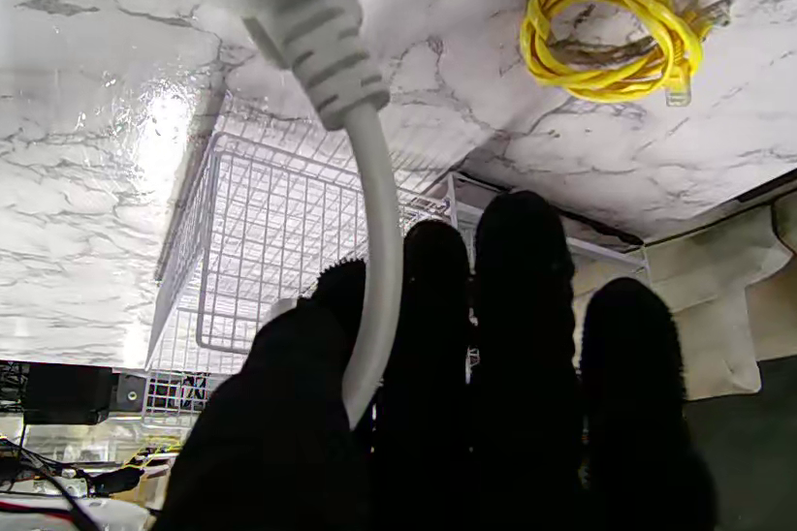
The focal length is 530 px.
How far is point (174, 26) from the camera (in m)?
0.276
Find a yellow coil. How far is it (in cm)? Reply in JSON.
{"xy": [610, 85], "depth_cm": 31.4}
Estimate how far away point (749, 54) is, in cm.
31.7
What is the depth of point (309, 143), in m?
0.375
